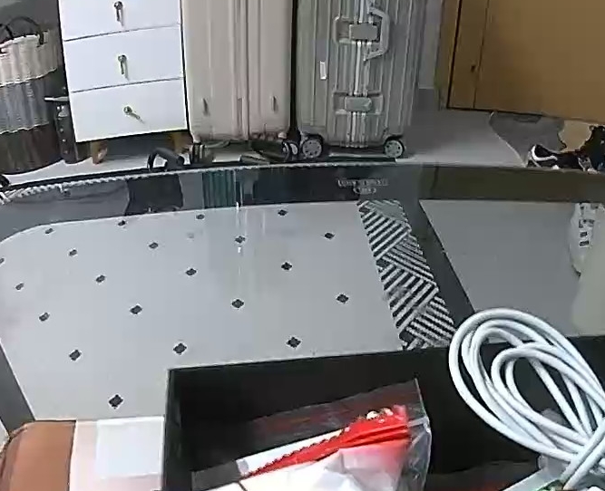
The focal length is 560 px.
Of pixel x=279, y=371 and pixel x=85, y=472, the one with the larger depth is pixel x=85, y=472.
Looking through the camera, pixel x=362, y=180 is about 0.48 metres away.
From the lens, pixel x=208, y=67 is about 1.47 metres away.
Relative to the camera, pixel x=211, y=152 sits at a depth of 1.60 metres.
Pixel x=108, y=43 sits 1.42 metres from the camera.
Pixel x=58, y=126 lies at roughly 1.60 metres from the camera.
